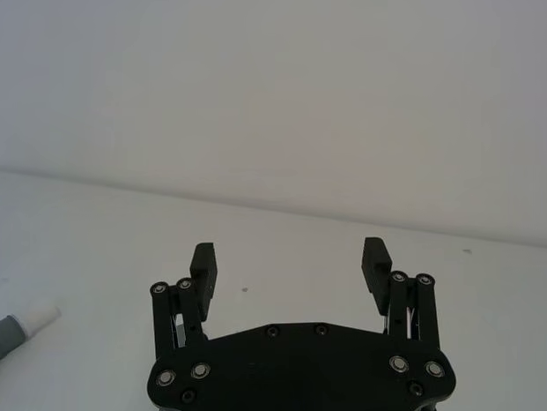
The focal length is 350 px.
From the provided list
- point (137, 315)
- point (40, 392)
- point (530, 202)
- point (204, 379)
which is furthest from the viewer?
point (530, 202)

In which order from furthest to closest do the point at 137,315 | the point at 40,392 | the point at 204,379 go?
the point at 137,315
the point at 40,392
the point at 204,379

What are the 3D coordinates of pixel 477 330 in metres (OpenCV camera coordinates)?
(0.184, 0.112, 0.306)

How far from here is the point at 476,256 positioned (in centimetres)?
39.2

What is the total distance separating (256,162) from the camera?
1.498 ft

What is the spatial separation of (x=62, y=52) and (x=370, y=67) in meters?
0.376

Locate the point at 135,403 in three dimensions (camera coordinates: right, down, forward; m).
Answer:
(-0.100, 0.144, 0.249)

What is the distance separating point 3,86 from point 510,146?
25.45 inches

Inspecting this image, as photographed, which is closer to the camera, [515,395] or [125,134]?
[515,395]

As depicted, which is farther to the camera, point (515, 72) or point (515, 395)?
point (515, 72)

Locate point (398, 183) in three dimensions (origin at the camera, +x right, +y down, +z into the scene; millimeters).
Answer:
(154, -26, 424)

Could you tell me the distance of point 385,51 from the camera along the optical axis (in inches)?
13.90

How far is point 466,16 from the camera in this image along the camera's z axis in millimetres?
324

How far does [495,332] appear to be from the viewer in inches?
12.01

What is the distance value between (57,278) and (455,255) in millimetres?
429

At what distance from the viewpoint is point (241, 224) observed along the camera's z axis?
434mm

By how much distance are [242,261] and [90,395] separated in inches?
7.00

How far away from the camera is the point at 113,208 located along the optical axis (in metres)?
0.458

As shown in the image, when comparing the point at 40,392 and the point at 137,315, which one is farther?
the point at 137,315

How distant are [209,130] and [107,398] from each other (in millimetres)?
311

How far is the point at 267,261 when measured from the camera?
1.238 feet

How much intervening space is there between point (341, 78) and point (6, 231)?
1.395ft

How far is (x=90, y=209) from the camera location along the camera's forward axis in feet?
1.492
